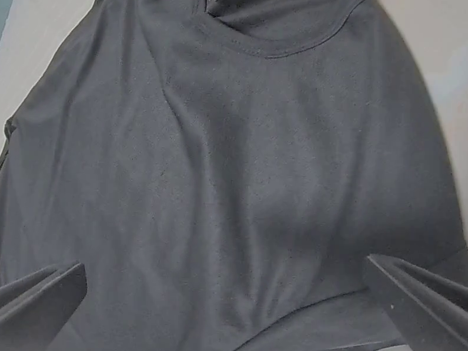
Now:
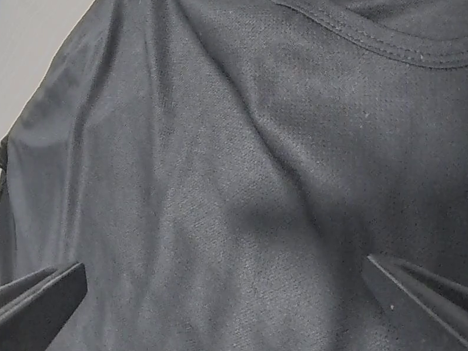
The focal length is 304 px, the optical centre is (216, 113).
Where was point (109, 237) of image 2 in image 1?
[78, 181]
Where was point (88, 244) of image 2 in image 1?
[63, 189]
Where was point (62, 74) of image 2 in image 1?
[60, 66]
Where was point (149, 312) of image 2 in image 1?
[95, 230]
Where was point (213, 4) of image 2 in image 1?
[157, 18]
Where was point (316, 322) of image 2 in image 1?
[186, 222]
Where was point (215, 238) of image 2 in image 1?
[139, 171]
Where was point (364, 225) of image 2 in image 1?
[215, 154]
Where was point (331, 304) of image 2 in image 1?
[194, 208]
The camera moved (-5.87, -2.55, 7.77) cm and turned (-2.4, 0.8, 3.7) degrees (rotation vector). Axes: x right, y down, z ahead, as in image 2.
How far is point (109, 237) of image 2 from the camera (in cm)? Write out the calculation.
Match in image 1: (78, 181)
Lens distortion: too large to triangulate
Depth by eye ~ 20.2 cm
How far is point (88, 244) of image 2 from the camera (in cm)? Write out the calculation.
Match in image 1: (63, 189)
Lens distortion: too large to triangulate
Depth by eye ~ 21.6 cm
